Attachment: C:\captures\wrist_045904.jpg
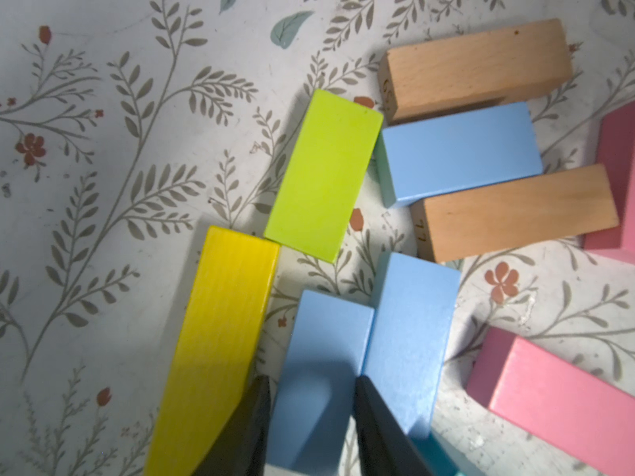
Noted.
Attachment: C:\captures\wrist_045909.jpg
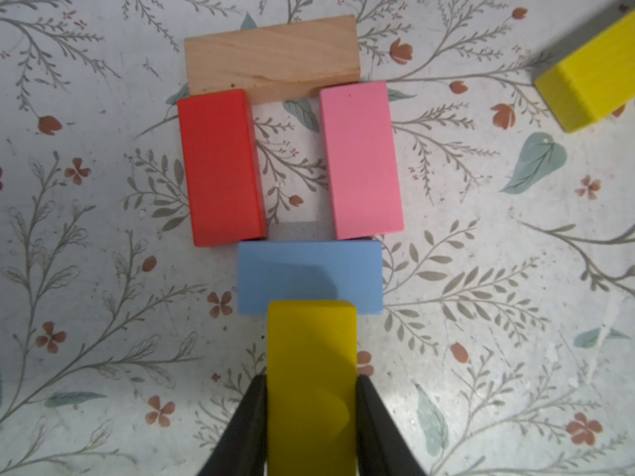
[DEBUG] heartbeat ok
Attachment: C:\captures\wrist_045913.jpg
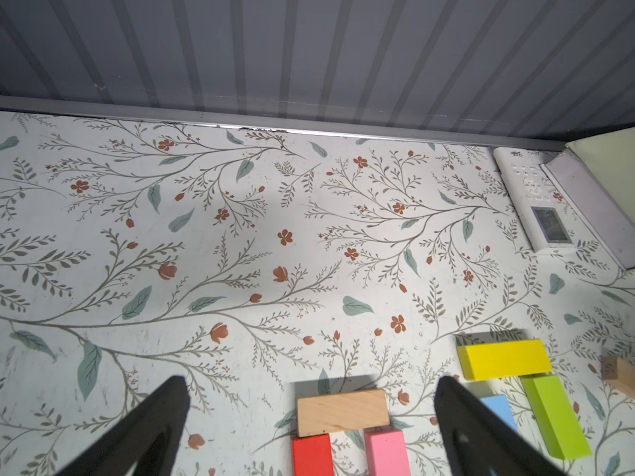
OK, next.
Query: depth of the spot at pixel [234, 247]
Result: 271mm.
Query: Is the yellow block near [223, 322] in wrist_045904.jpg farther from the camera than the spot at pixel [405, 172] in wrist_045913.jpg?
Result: Nope.
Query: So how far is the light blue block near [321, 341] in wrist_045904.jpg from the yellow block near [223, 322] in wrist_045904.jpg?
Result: 38mm.
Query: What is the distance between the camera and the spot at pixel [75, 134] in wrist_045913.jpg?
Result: 288mm.
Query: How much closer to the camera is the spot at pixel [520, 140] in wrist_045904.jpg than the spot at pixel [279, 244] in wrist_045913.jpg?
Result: 173mm.
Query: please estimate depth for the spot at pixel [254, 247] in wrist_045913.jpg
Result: 276mm.
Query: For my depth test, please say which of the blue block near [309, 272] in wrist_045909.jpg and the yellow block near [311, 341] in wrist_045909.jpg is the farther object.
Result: The blue block.
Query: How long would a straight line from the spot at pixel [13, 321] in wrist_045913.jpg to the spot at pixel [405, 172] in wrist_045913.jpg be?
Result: 420mm.
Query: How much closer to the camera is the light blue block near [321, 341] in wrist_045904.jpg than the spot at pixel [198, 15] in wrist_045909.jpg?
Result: 28mm.
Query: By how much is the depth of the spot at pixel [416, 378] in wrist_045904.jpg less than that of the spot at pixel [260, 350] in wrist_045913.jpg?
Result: 135mm.
